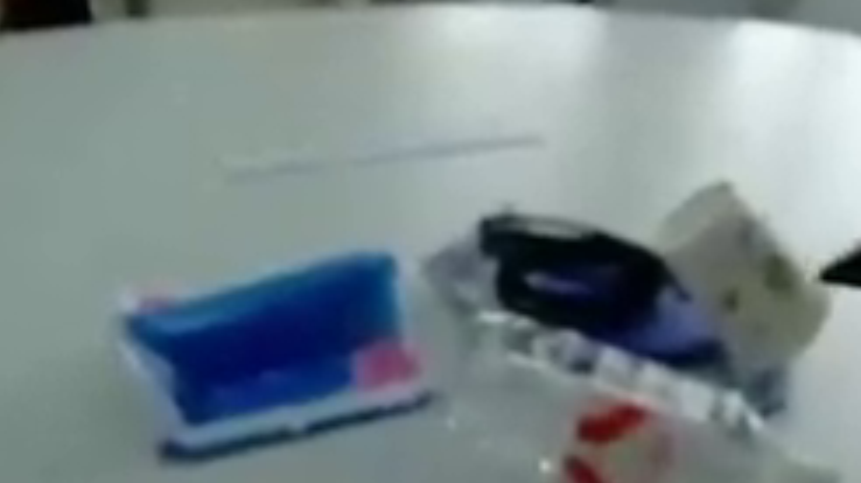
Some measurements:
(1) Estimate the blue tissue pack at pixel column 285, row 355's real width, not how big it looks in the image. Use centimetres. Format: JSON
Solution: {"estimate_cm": 7.3}
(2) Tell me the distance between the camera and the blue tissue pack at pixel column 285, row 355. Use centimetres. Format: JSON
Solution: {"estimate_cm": 34.1}
